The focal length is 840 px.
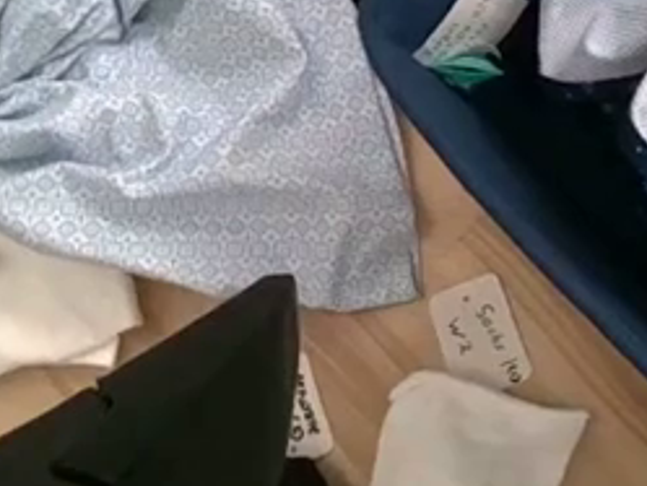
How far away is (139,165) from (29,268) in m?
0.102

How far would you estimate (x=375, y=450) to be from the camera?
1.283ft

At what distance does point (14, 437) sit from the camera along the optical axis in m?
0.070

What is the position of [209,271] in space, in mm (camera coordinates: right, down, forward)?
(-50, 12, 397)

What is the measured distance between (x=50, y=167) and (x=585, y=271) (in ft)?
0.841

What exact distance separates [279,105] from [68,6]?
11.0cm

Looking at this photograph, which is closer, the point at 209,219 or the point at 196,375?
the point at 196,375

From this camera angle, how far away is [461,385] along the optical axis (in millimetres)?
369

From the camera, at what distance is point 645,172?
0.755 feet

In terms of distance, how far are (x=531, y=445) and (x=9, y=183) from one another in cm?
26.2

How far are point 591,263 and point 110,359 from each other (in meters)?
0.266

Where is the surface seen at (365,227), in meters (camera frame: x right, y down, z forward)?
(0.020, -0.008, 0.392)

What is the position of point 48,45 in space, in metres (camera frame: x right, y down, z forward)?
(-0.130, -0.095, 0.416)

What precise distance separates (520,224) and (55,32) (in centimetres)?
26.3

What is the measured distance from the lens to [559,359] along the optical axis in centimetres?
36.7

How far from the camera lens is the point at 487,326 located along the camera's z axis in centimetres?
38.1

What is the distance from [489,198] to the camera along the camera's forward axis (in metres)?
0.257

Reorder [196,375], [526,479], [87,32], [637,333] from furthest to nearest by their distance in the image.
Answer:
1. [87,32]
2. [526,479]
3. [637,333]
4. [196,375]

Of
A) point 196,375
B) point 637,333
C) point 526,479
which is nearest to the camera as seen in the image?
point 196,375

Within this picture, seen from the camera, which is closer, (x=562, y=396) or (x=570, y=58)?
(x=570, y=58)

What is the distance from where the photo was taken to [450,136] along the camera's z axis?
0.272 m

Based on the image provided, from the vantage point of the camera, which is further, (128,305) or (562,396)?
(128,305)

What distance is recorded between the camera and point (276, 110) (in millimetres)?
401
